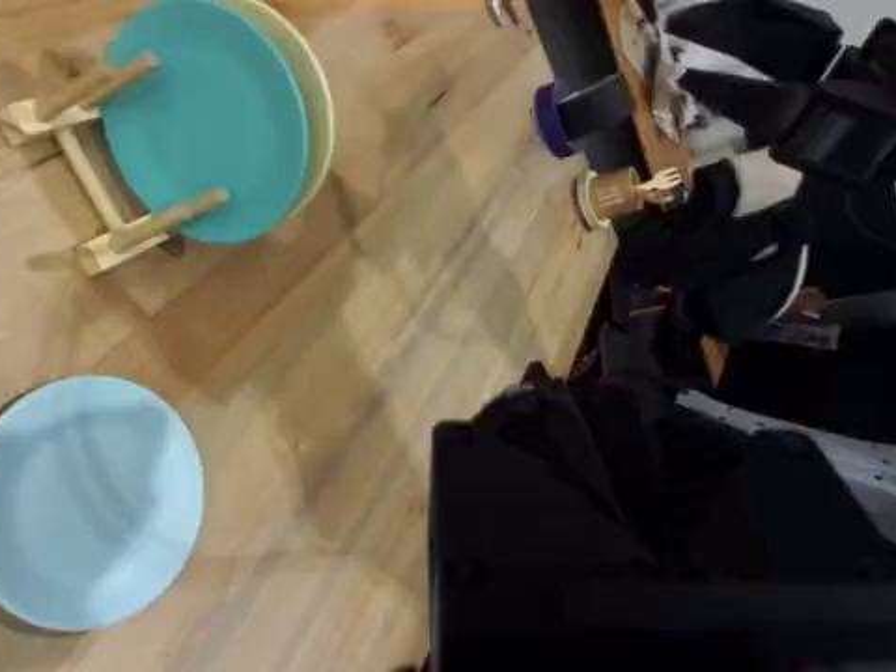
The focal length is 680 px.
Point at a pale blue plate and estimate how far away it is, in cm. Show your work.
Pixel: (81, 506)
Edges: (82, 378), (82, 630)
Span in the image = 630 - 378 = 252 px
Actual span ≈ 11.3 cm
Depth = focal length · actual span / span in the image = 680 · 11.3 / 252 = 30.5 cm
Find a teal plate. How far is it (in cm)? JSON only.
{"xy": [206, 124], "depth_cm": 32.8}
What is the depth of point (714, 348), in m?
1.98
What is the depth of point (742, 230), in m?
1.57
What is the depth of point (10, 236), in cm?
31.5
